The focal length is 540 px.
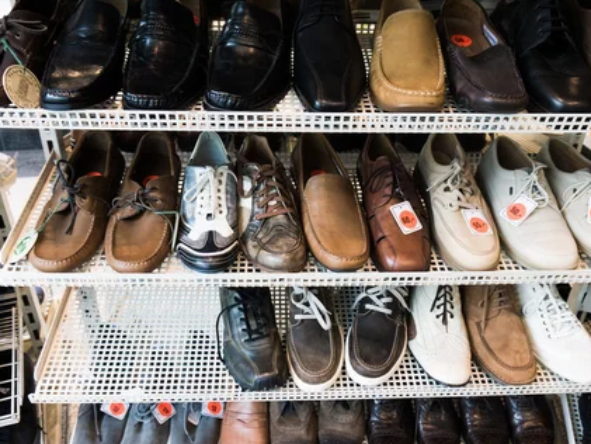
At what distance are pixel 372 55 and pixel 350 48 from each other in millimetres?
53

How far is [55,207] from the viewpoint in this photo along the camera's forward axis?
113cm

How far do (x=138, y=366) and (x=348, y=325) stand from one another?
1.74 feet

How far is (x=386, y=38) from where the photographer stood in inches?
40.7

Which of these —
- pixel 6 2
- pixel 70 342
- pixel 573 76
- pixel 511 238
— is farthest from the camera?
pixel 6 2

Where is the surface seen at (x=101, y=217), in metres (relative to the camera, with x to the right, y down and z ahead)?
(-0.40, -0.01, 1.13)

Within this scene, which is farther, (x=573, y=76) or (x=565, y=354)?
(x=565, y=354)

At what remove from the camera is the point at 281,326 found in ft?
4.61

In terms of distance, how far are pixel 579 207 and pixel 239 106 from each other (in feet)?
2.49

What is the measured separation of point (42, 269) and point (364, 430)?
2.94 feet

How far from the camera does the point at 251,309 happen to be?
1279mm

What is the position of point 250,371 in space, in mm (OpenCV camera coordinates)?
(-100, 335, 1211)

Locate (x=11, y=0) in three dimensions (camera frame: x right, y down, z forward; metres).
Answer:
(-0.60, -0.47, 1.16)

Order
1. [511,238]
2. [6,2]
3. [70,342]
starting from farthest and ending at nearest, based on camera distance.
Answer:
[6,2]
[70,342]
[511,238]

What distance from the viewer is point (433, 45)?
1.02 meters

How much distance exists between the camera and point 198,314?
1471mm

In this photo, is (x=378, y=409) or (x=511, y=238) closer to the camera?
(x=511, y=238)

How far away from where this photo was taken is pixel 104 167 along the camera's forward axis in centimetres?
125

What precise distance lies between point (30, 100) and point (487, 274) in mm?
897

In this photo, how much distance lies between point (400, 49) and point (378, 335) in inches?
24.9

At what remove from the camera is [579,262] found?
111cm

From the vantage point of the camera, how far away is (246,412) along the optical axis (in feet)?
4.58

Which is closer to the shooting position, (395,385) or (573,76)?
(573,76)
